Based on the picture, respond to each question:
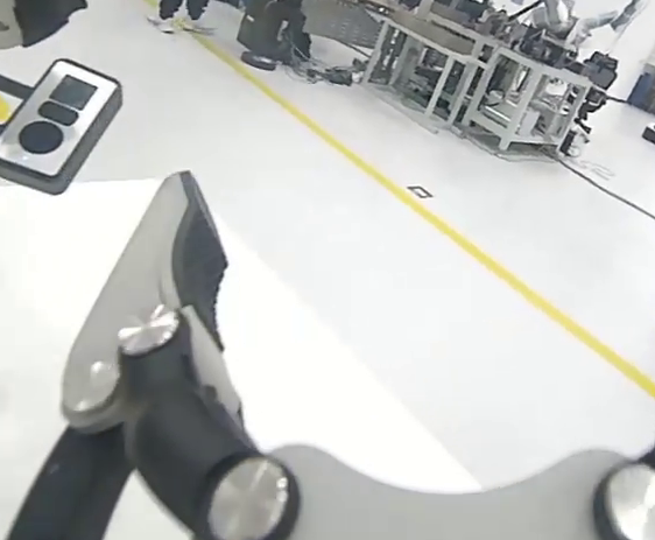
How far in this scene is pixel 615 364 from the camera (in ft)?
6.64

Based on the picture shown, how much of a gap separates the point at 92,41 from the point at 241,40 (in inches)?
45.35

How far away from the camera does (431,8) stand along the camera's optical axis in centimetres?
421.8

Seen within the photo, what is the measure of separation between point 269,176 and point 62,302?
1.92 m

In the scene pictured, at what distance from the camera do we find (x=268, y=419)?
516mm

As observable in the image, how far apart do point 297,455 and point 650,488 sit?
0.130 ft

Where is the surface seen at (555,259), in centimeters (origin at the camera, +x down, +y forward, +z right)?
(-4.4, 264.6, 120.9)

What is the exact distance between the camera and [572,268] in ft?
8.62

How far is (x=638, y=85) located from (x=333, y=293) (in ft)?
20.79

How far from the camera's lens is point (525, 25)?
3.72 m

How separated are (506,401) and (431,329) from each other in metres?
0.35

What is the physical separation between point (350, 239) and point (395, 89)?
2614mm

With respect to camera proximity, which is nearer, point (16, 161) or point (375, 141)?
point (16, 161)

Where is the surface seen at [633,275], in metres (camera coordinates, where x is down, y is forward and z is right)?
(0.061, 2.809, 1.771)

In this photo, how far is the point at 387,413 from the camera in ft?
1.80

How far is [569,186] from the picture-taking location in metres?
3.87

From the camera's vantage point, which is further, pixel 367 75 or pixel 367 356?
pixel 367 75

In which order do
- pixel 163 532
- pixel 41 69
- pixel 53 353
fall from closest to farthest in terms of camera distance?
pixel 163 532 < pixel 53 353 < pixel 41 69

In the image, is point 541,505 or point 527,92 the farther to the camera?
point 527,92

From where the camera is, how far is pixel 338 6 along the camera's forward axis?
3.98 meters

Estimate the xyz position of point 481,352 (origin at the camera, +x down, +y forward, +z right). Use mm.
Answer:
(281, 1868, 550)

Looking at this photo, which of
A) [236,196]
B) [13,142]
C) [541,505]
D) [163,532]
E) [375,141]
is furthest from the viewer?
[375,141]

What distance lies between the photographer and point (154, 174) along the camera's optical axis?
7.058 feet
